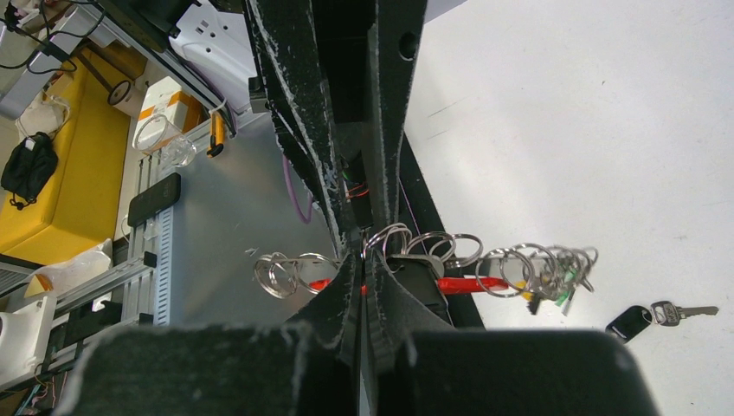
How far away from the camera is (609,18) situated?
1.743 ft

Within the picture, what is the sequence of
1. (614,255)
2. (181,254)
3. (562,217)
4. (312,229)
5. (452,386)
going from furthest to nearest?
(181,254) → (312,229) → (562,217) → (614,255) → (452,386)

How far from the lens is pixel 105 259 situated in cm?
210.4

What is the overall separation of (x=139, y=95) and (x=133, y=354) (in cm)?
295.2

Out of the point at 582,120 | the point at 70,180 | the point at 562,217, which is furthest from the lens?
the point at 70,180

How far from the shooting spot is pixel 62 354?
0.699m

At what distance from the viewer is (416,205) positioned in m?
0.538

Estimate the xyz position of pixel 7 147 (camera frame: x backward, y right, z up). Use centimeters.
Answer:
(-207.1, -201.3, 35.5)

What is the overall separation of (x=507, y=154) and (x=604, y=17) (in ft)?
0.831

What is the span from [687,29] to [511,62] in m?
0.214

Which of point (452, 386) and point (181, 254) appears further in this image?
point (181, 254)

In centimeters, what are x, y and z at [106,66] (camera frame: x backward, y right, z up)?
(-258.7, -182.4, 101.3)

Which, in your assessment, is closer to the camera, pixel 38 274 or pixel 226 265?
pixel 226 265

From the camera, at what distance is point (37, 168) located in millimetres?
1977

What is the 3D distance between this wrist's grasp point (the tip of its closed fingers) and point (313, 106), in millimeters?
60

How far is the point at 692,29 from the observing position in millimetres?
475

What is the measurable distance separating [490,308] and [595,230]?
0.494ft

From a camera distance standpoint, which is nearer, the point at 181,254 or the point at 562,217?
the point at 562,217

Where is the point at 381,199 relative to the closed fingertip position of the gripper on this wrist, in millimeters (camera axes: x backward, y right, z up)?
(-1, 7, 22)

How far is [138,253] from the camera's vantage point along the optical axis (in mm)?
754

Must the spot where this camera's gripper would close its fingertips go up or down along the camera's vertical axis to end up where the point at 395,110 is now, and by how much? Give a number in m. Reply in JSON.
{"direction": "up", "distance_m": 0.056}

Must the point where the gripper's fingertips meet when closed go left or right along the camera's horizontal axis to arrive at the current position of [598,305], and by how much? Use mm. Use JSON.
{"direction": "right", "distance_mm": 249}

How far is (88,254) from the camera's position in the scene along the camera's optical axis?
210.7 cm

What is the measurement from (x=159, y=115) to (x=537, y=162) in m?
1.183

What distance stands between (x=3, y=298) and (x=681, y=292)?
3.199m

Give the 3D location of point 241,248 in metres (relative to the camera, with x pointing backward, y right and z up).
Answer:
(-0.645, -0.217, -0.064)

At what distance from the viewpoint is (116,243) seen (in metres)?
2.188
